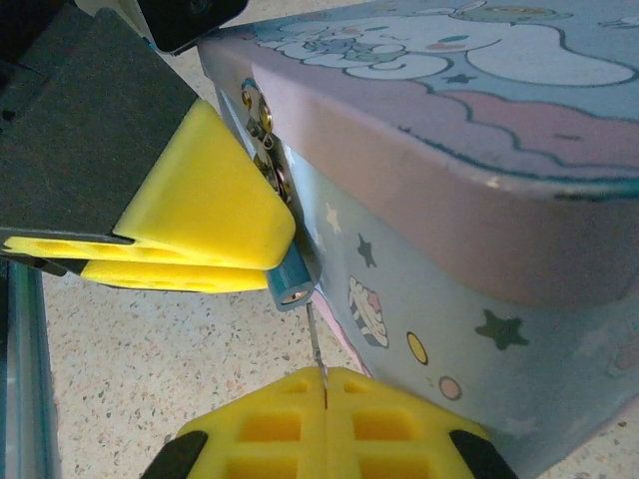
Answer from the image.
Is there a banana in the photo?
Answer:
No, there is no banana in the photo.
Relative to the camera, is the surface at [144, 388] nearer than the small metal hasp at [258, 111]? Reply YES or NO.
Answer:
NO
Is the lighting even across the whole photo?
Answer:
No, some areas are brightly lit while others, such as the upper left corner, are dark.
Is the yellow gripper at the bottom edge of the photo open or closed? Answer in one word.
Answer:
Closed
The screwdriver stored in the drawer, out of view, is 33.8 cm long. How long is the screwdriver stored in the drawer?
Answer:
The screwdriver in the drawer is 33.8 cm long.
